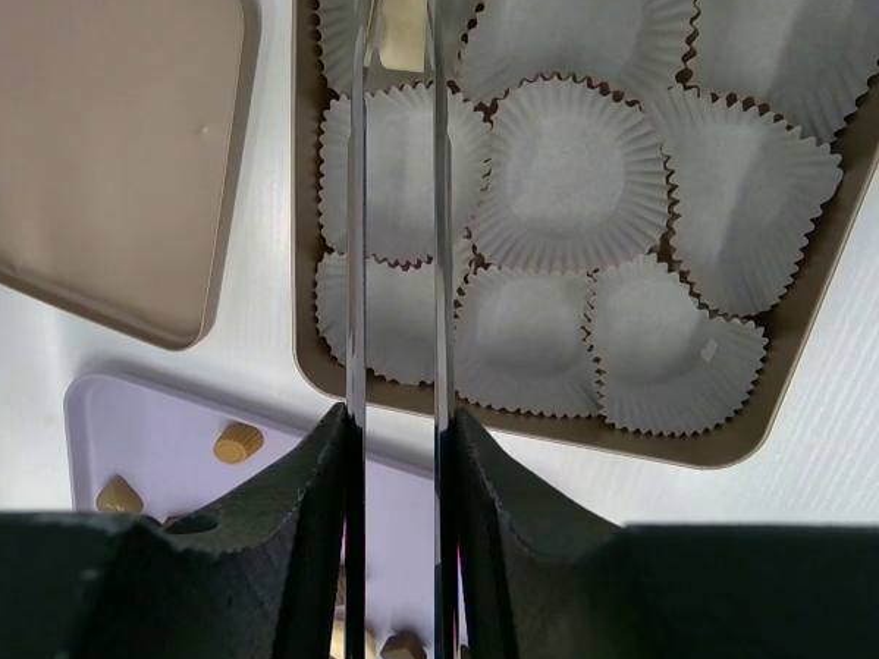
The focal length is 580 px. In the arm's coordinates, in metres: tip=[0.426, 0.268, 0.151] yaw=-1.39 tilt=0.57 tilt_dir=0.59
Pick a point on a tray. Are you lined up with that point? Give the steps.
Tray: at (94, 119)
Where the gripper would land: (465, 307)
Offset right in the image: about -0.188 m
Offset up in the image: about 0.075 m
Image right, in the arm's axes = (cos(yaw), sin(yaw)) = (cos(-1.39), sin(-1.39)) = (0.180, -0.984)
Image up, in the arm's axes = (-sin(yaw), cos(yaw)) = (0.984, 0.180)
Move = offset right * image right + offset up * image up = -0.188 * (0.180, -0.984) + 0.075 * (0.984, 0.180) = (0.040, 0.198) m
New position = tip + move = (0.426, 0.268) + (0.040, 0.198) = (0.466, 0.466) m
Distance to move = sqrt(0.040^2 + 0.198^2) = 0.202 m
Lined up (within 0.02 m)? 0.202 >= 0.02, so no
